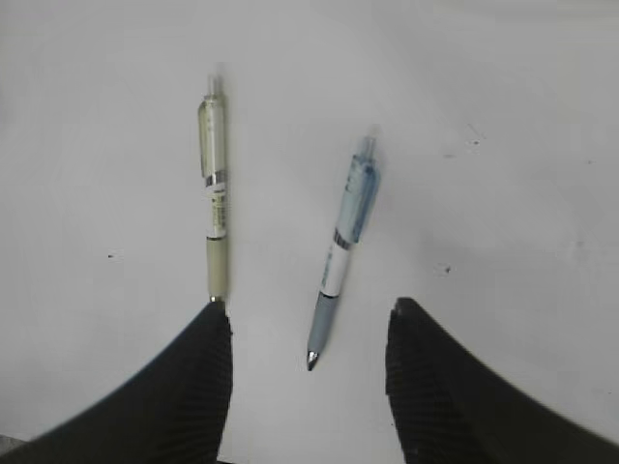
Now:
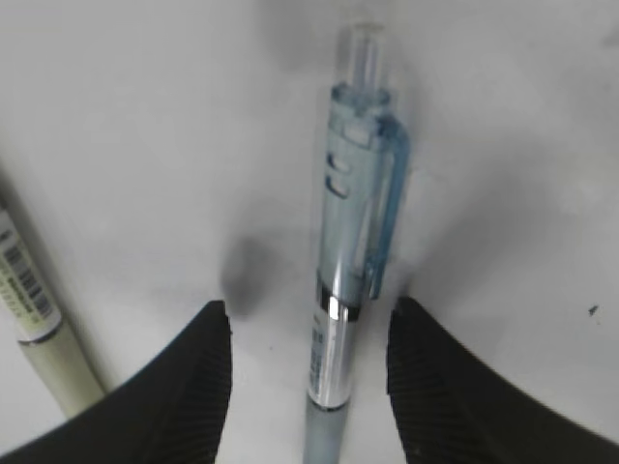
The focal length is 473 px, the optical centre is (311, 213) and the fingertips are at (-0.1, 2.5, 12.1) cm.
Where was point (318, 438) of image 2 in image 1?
[320, 315]
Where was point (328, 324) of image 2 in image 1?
[335, 245]
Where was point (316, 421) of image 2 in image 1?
[321, 304]
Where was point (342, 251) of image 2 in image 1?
[346, 214]
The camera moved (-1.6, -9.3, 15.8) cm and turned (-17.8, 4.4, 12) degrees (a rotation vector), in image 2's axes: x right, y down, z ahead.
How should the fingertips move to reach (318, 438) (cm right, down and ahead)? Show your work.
Same point in image 1: (320, 315)
Lens distortion: small
Without the rotation = (320, 315) rotated by (17.8, -4.4, -12) degrees = (289, 167)
Disparity in y = 167 - 438 = -271 px
Pixels from centre = 167 - 213 = -46 px
Depth = (focal length * move down - pixels from centre * move ahead) / disparity = (473 * (-9.3) - (-46) * 15.8) / (-271) = (-4398.9 - (-726.8)) / (-271) = -3672.1 / (-271) = 13.6 cm
Right of the camera = (x - centre x) * depth / focal length = (318 - 311) * 13.6 / 473 = 0.2 cm
Down from the camera = (y - centre y) * depth / focal length = (438 - 213) * 13.6 / 473 = 6.5 cm
From the fingertips = (right, down, depth) - fingertips = (0.2, 6.5, 13.6) - (-0.1, 2.5, 12.1) = (0.3, 4.0, 1.5) cm
Between the fingers? no
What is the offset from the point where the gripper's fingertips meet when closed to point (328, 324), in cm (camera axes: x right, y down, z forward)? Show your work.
Same point in image 1: (335, 245)
Lens distortion: small
Without the rotation = (335, 245) rotated by (17.8, -4.4, -12) degrees = (289, 95)
Disparity in y = 95 - 324 = -229 px
Pixels from centre = 95 - 213 = -118 px
Depth = (focal length * move down - pixels from centre * move ahead) / disparity = (473 * (-9.3) - (-118) * 15.8) / (-229) = (-4398.9 - (-1864.4)) / (-229) = -2534.5 / (-229) = 11.1 cm
Right of the camera = (x - centre x) * depth / focal length = (328 - 311) * 11.1 / 473 = 0.4 cm
Down from the camera = (y - centre y) * depth / focal length = (324 - 213) * 11.1 / 473 = 2.6 cm
From the fingertips = (right, down, depth) - fingertips = (0.4, 2.6, 11.1) - (-0.1, 2.5, 12.1) = (0.5, 0.1, -1.0) cm
Between the fingers? yes
